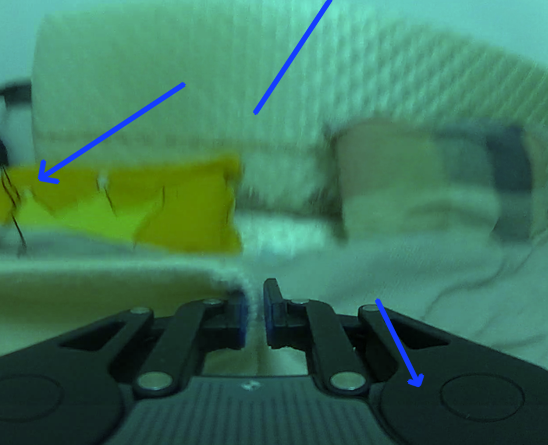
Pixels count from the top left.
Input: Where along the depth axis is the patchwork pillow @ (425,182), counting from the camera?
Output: Roughly 0.653 m from the viewpoint.
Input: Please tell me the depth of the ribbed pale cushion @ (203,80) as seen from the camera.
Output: It's 0.717 m away.
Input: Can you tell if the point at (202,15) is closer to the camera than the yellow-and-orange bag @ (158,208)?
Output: No.
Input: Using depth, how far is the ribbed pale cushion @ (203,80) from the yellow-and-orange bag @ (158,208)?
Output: roughly 0.349 m
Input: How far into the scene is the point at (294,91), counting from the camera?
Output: It's roughly 0.740 m from the lens.
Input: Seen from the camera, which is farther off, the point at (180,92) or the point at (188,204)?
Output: The point at (180,92) is the farther one.
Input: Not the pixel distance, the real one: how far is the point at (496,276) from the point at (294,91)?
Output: The distance is about 0.593 m.
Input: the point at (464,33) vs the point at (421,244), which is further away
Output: The point at (464,33), I'd say.
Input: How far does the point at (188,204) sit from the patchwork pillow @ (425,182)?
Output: I'd say 0.491 m.
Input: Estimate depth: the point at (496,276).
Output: That's 0.485 m.
